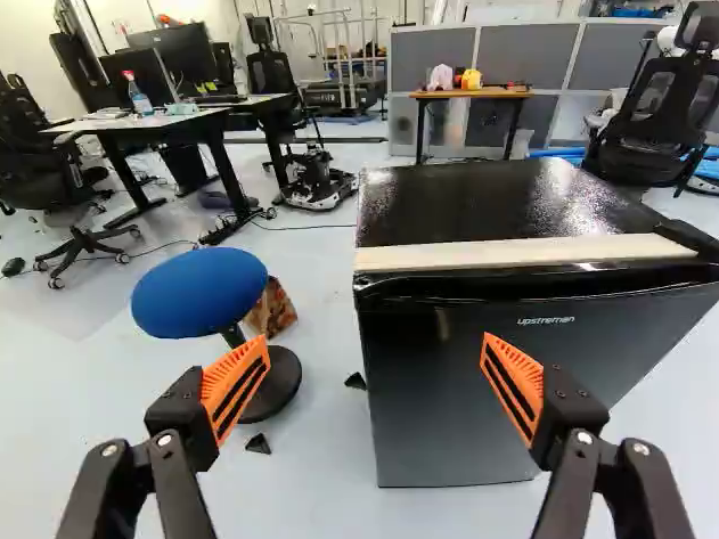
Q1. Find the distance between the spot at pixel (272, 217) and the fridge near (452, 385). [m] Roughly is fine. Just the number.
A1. 2.12

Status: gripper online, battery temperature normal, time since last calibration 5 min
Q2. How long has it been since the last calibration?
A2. 5 minutes

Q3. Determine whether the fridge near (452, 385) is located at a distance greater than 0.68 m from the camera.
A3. No

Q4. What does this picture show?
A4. A pair of orange-fingered grippers in front of a small black fridge and a blue stool in a cluttered lab or office space.

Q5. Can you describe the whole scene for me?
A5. Two dark gripper arms with orange ribbed fingers reach into a bright room with a pale floor, facing a black mini fridge with a light-coloured strip along its top. A round blue stool stands to the left of the fridge. Behind them are desks with monitors, black office chairs, grey partition panels and a small wooden-topped table with some items on it.

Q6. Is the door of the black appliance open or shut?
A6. Shut

